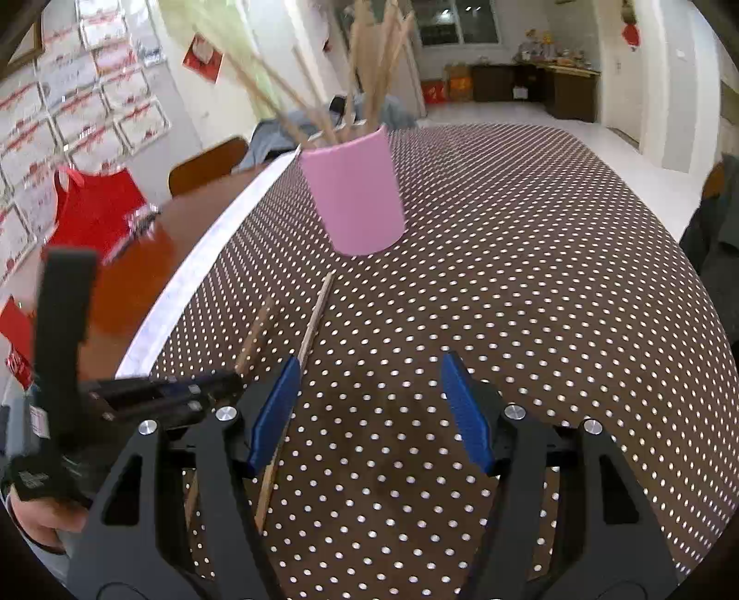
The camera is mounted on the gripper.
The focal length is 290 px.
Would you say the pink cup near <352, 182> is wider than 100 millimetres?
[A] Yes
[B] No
B
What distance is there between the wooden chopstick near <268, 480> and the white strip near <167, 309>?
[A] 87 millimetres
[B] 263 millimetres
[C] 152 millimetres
B
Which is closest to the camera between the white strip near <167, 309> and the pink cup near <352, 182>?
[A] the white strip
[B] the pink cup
B
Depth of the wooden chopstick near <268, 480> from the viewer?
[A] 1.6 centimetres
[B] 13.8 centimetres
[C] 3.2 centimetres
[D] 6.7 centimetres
B
